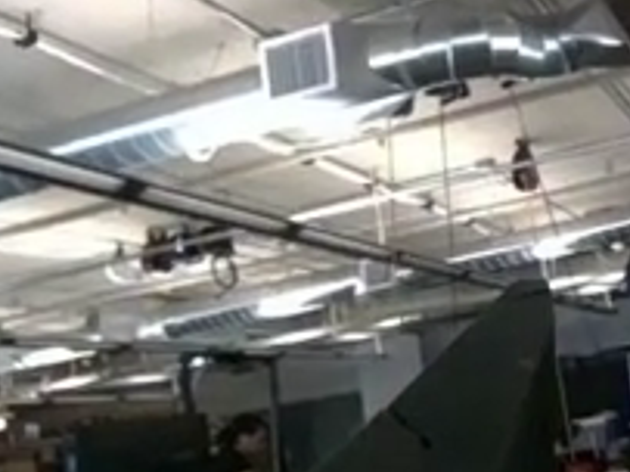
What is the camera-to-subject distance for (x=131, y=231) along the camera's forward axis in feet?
17.60

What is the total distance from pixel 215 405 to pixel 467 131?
1743mm

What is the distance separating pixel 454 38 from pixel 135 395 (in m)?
2.71

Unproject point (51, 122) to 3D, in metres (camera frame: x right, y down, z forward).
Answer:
(-1.069, -0.484, 4.479)

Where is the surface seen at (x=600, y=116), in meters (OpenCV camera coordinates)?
(1.342, -0.560, 4.583)

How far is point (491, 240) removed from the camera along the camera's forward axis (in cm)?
515.1

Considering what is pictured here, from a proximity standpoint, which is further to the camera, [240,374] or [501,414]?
[240,374]

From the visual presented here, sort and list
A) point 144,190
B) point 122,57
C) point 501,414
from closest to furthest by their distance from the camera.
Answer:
point 501,414 → point 122,57 → point 144,190

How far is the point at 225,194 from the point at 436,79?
5.953 ft

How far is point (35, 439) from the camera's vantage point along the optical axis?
5233 millimetres

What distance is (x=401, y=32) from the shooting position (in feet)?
11.49

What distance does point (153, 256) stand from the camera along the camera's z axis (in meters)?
5.29

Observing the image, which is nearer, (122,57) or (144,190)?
(122,57)

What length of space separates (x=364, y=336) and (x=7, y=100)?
200.3 cm

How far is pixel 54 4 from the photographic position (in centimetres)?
356.1

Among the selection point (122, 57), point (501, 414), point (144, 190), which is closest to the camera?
point (501, 414)

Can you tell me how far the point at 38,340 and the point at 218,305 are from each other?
2.794ft

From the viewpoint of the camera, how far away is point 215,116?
12.613 ft

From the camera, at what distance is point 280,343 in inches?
206.06

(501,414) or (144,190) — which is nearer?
(501,414)

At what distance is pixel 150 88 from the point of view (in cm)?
416.3

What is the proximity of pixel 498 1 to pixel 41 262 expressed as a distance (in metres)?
2.93

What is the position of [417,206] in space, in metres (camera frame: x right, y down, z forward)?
(0.540, -0.154, 5.234)
